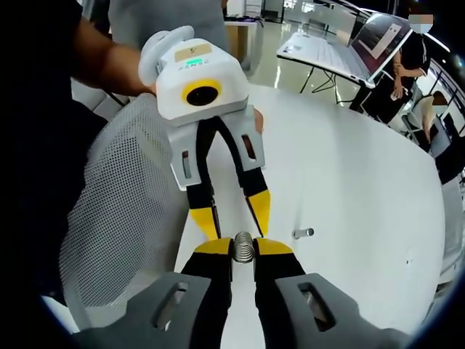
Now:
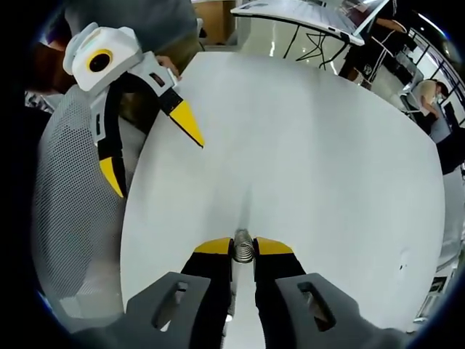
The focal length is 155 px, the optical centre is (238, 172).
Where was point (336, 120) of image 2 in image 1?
[352, 149]
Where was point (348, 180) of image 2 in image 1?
[362, 194]
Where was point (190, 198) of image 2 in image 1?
hidden
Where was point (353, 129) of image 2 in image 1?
[364, 156]
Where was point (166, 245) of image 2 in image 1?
hidden
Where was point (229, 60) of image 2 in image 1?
[268, 95]
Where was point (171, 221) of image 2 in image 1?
[239, 228]
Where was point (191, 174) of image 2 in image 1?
hidden
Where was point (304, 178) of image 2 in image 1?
[334, 193]
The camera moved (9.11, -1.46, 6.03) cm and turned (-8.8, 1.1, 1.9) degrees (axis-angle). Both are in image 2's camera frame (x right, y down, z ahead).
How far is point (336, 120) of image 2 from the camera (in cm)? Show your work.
Match in image 1: (352, 149)
Lens distortion: too large to triangulate
Depth ~ 24.8 cm
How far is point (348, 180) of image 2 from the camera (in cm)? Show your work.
Match in image 1: (362, 194)
Lens distortion: too large to triangulate
Depth ~ 21.0 cm
